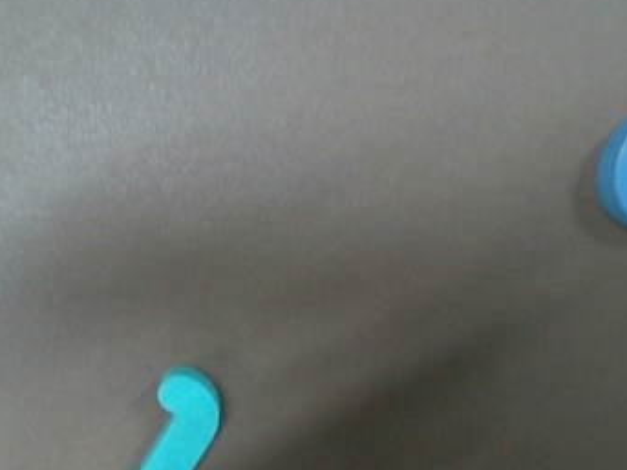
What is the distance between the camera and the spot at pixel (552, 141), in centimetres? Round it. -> It's about 16 centimetres away.
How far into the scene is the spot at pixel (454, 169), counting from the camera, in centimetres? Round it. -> Roughly 16 centimetres.
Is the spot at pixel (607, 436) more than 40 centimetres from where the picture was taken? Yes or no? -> No.
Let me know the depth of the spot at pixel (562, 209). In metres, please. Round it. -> Roughly 0.16 metres from the viewpoint.
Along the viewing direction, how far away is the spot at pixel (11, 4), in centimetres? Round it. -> Looks like 14 centimetres.
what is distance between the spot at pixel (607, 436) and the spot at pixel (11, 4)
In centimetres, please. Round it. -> Roughly 16 centimetres.
